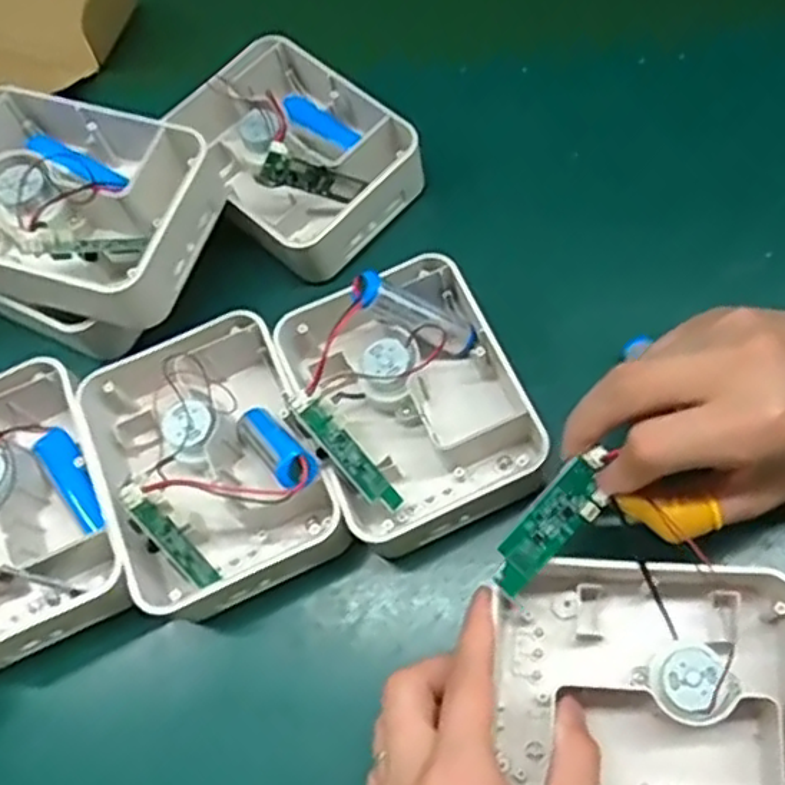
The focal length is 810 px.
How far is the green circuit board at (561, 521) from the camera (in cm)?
33.1
